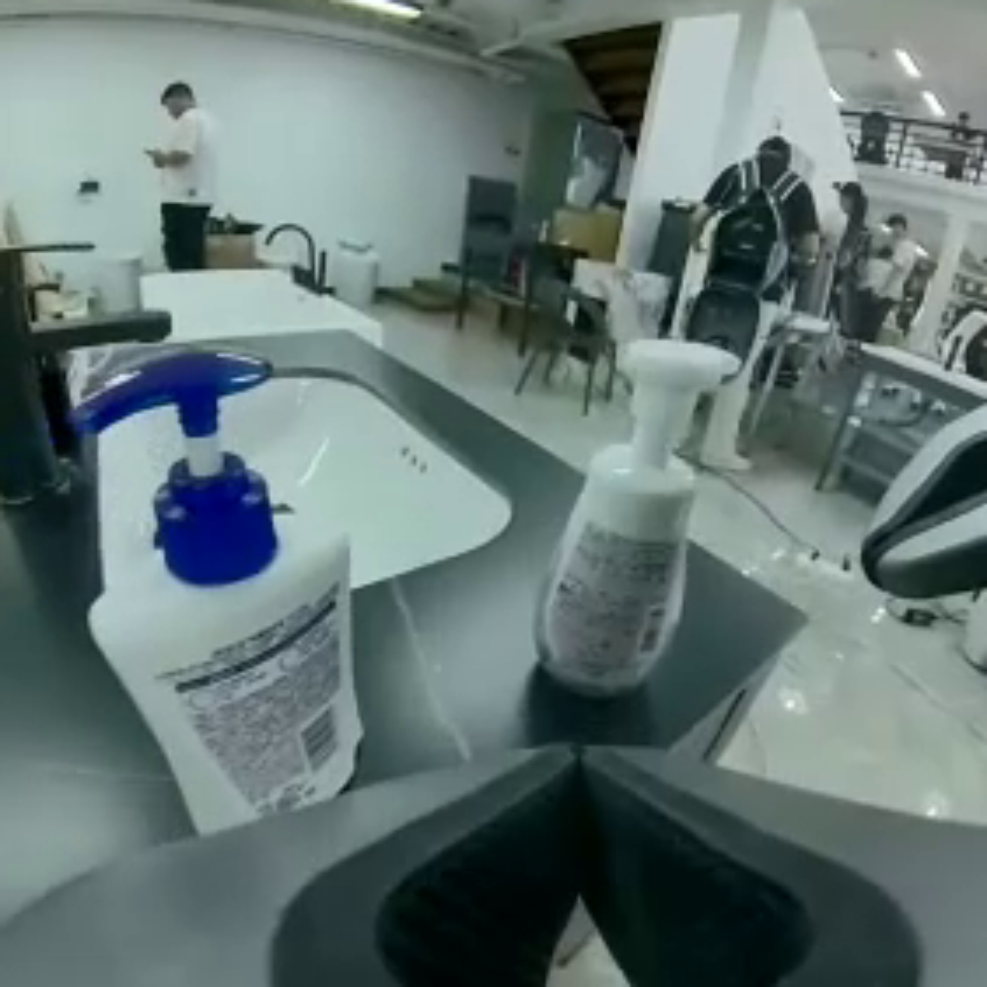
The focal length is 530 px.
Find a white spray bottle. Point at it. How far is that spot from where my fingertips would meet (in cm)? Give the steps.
Where the fingertips would meet: at (599, 737), depth ≈ 11.0 cm
White spray bottle: at (624, 551), depth ≈ 22.8 cm
Ahead = object depth − fingertip depth = 22.8 − 11.0 = 11.8 cm
Right of the fingertips ≈ 1.9 cm
Down from the fingertips ≈ -2.8 cm
Straight-line distance = √(ahead² + right² + down²) = √(11.8² + 1.9² + (-2.8)²) = 12.3 cm
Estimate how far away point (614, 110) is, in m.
4.291
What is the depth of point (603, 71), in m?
4.042
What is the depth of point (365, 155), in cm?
442.8
